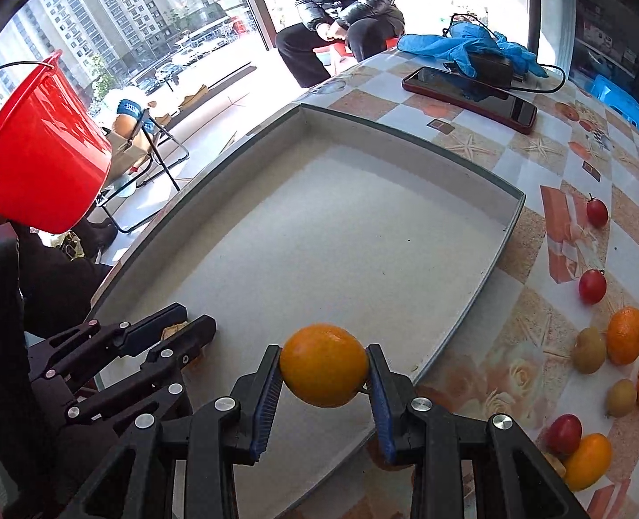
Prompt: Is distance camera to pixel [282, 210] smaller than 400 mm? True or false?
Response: true

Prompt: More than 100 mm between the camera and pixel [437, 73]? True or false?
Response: true

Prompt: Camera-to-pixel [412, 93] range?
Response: around 266 mm

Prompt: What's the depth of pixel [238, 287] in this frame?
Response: around 182 mm

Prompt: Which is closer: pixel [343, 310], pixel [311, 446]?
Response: pixel [311, 446]

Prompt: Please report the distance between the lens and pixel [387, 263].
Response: around 167 mm

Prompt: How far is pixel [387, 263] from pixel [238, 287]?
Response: around 101 mm

